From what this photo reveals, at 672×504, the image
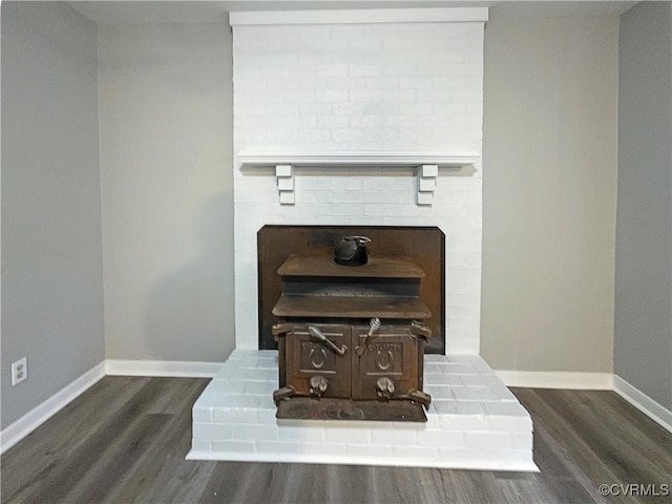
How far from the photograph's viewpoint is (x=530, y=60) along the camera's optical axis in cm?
277

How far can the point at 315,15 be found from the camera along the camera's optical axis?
2672mm

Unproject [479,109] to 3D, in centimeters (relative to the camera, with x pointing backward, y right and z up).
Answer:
(-272, 90, 89)

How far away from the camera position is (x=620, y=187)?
2.75 m

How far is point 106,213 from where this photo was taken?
9.73 feet

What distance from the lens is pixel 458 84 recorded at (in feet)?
8.91

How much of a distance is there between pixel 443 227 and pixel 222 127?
1.60 metres

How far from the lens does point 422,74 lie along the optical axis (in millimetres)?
2715

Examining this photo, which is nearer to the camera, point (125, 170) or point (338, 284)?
point (338, 284)

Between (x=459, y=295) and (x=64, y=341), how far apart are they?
246 cm

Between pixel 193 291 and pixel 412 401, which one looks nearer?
pixel 412 401

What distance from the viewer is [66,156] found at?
2.60 metres

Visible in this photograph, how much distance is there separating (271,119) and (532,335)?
224 cm

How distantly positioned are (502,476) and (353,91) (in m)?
2.26

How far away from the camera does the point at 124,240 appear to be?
2977mm

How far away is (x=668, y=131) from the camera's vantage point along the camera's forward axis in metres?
2.34

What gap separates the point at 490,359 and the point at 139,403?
7.41 feet

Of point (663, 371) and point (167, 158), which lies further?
point (167, 158)

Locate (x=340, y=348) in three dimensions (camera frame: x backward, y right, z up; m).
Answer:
(-2.04, 0.02, -0.45)

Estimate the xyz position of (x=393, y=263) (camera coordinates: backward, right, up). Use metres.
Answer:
(-2.50, 0.33, -0.06)

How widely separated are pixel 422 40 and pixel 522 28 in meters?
0.66
